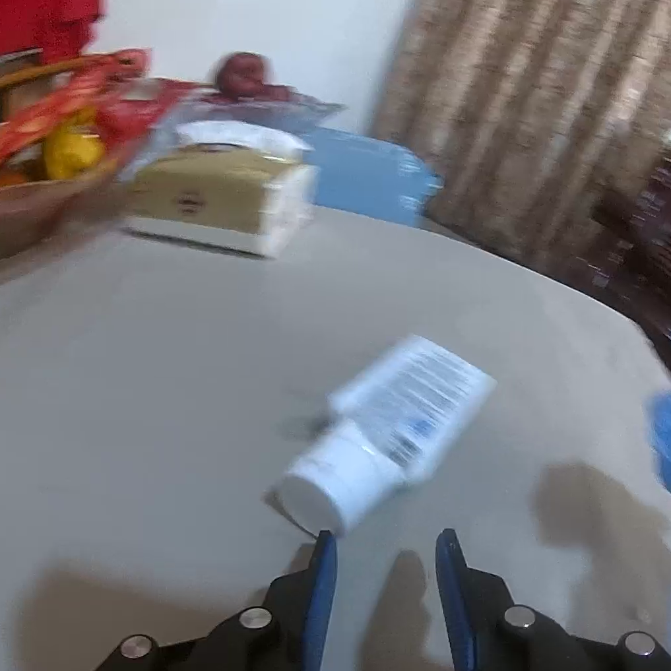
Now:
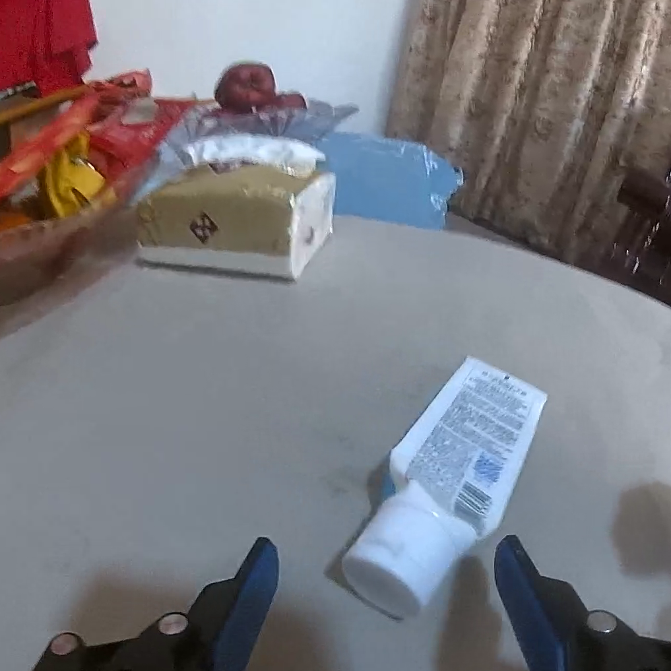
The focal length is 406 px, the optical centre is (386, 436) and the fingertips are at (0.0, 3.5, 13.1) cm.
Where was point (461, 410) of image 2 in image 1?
[403, 377]
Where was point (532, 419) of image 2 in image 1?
[471, 395]
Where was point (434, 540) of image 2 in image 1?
[362, 468]
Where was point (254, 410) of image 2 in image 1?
[223, 365]
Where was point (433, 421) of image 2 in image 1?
[375, 381]
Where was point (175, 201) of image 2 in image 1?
[166, 176]
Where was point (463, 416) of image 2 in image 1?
[404, 382]
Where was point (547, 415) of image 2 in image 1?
[488, 397]
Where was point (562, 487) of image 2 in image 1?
[492, 457]
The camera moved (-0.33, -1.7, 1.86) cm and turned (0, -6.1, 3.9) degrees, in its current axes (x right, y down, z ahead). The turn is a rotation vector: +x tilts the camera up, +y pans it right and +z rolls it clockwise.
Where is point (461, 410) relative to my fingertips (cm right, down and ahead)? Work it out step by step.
Same point in image 1: (403, 377)
Lens distortion: small
Without the rotation = (403, 377) rotated by (0, 6.1, -3.9) degrees = (443, 374)
Disparity in y = 374 - 410 = -36 px
Pixels from centre = 374 - 436 = -62 px
Depth = (focal length × move down - pixels from centre × move ahead) / disparity = (406 × (-1.7) - (-62) × 1.86) / (-36) = (-690.2 - (-115.32)) / (-36) = -574.88 / (-36) = 16.0 cm
Right of the camera = (x - centre x) × depth / focal length = (461 - 386) × 16.0 / 406 = 3.0 cm
Down from the camera = (y - centre y) × depth / focal length = (410 - 436) × 16.0 / 406 = -1.0 cm
Offset = (right, down, depth) - fingertips = (3.0, -1.0, 16.0) - (0.0, 3.5, 13.1) = (3.0, -4.5, 2.9) cm
Between the fingers? no
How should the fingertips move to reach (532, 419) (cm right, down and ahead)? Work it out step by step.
Same point in image 1: (471, 395)
Lens distortion: small
Without the rotation = (471, 395) rotated by (0, 6.1, -3.9) degrees = (514, 386)
Disparity in y = 386 - 419 = -33 px
Pixels from centre = 386 - 436 = -50 px
Depth = (focal length × move down - pixels from centre × move ahead) / disparity = (406 × (-1.7) - (-50) × 1.86) / (-33) = (-690.2 - (-93)) / (-33) = -597.2 / (-33) = 18.1 cm
Right of the camera ≈ 6.9 cm
Down from the camera ≈ -0.8 cm
Offset = (right, down, depth) - fingertips = (6.9, -0.8, 18.1) - (0.0, 3.5, 13.1) = (6.9, -4.3, 5.0) cm
Between the fingers? no
